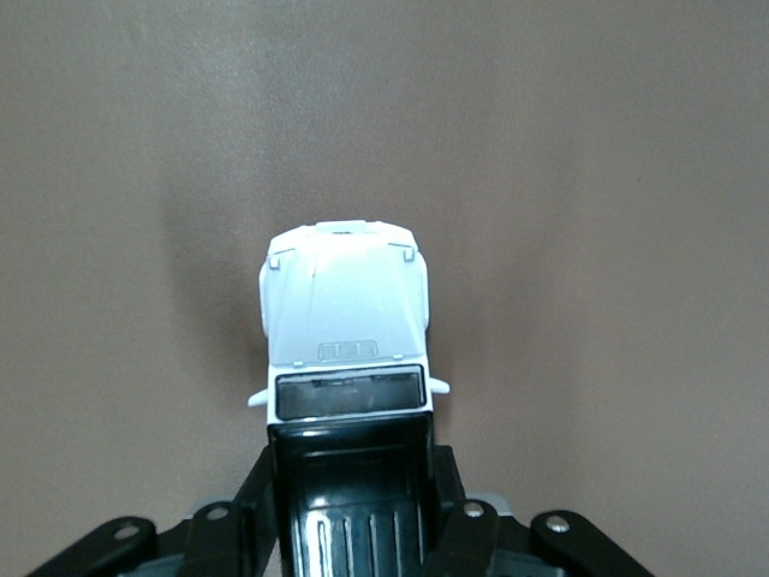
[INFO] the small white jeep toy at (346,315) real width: 4.9 cm
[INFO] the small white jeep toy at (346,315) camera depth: 13.5 cm
